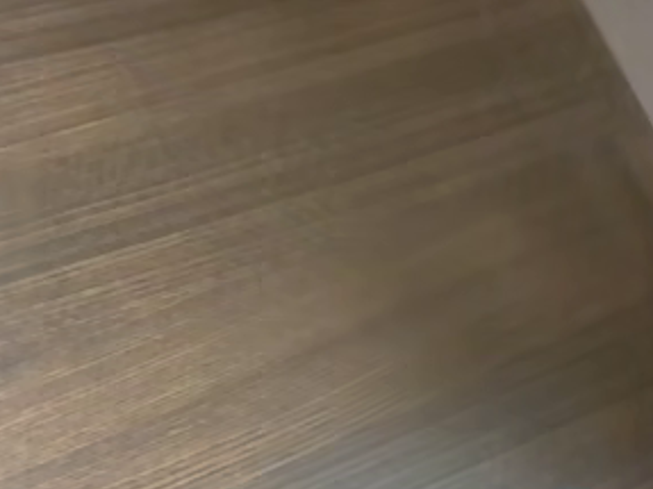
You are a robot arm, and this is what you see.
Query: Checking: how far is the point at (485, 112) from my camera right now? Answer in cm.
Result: 48.9cm.
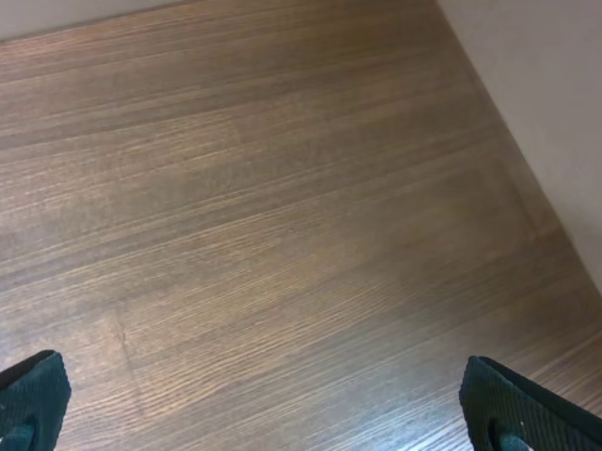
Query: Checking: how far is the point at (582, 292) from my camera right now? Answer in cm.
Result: 48.0cm.
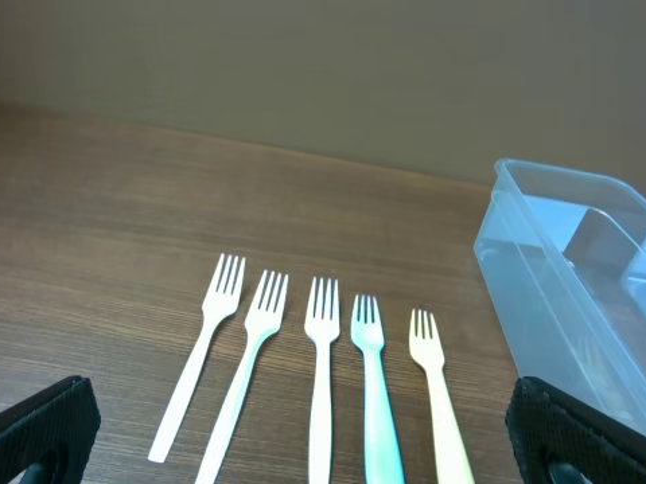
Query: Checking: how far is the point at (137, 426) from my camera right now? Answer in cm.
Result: 25.1cm.
